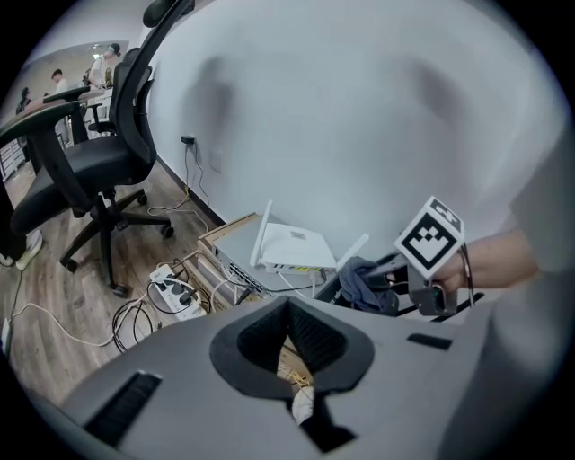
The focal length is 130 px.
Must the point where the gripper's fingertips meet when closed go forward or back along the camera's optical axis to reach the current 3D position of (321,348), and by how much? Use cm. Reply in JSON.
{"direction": "back", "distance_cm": 4.4}

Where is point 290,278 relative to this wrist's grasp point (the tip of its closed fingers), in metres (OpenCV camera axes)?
(-0.002, 0.045, 0.157)

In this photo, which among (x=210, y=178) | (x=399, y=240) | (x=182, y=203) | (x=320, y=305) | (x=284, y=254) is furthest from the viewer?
(x=182, y=203)

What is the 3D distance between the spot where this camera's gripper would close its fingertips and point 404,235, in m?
0.150

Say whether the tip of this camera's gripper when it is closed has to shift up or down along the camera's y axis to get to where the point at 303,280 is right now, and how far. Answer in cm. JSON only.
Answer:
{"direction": "down", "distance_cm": 5.2}

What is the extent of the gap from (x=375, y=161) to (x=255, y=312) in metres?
0.379

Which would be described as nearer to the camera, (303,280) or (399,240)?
(399,240)

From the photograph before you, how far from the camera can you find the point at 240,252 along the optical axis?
0.271m

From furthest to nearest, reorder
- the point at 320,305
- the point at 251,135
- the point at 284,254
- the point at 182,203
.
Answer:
the point at 182,203 > the point at 251,135 > the point at 284,254 > the point at 320,305

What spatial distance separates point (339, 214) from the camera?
385 millimetres

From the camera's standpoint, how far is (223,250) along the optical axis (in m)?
0.259

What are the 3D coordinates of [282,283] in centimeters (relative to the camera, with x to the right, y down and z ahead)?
(-1.0, 10.4, 25.3)

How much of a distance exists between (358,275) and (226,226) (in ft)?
1.166

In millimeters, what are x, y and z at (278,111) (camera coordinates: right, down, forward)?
(-26, -357, 332)

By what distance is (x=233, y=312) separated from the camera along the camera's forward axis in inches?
3.05

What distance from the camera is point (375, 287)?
0.196 meters

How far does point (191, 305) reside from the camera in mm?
330

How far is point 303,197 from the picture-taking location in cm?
42.0

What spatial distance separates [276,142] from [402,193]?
38.8cm

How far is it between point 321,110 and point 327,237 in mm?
373

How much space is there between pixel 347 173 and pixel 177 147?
110.4cm

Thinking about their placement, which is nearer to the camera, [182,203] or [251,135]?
[251,135]

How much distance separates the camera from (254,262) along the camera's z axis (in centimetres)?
24.1

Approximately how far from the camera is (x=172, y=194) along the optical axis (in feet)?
2.673

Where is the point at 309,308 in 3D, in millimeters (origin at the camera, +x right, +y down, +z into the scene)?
(15, 53, 84)

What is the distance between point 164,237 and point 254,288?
683 mm

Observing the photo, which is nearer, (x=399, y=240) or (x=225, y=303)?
(x=399, y=240)
